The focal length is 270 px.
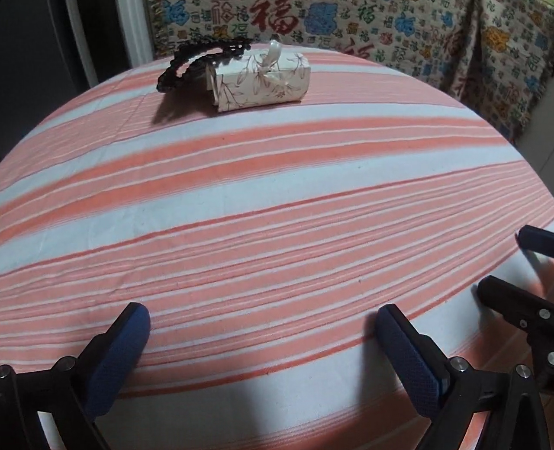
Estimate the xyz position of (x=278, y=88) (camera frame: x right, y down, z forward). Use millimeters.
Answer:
(2, -107, 191)

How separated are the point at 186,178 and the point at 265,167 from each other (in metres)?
0.045

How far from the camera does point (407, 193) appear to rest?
0.472 feet

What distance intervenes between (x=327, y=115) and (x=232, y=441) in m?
0.210

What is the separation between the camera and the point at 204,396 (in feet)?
0.250

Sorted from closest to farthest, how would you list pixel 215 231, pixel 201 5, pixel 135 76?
pixel 215 231 → pixel 135 76 → pixel 201 5

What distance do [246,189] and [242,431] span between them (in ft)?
0.365

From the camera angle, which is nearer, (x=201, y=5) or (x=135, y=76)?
(x=135, y=76)

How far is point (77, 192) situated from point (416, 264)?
0.645ft

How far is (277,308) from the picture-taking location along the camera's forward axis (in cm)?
9.9

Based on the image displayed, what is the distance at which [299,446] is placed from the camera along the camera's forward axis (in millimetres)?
67

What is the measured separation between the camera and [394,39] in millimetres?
579

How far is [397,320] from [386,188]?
85mm

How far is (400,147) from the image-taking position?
174 millimetres

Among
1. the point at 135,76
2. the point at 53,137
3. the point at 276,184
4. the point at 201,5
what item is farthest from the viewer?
the point at 201,5

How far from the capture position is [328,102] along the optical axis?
8.24 inches

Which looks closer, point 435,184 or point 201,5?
point 435,184

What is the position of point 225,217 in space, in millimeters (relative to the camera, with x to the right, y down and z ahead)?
(-24, -3, 126)

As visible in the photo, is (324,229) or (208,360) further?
(324,229)

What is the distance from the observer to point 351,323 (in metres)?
0.096

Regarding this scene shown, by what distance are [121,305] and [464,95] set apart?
1.041 m

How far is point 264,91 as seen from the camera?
189 millimetres

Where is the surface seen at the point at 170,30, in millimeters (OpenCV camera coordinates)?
(-241, -461, 468)
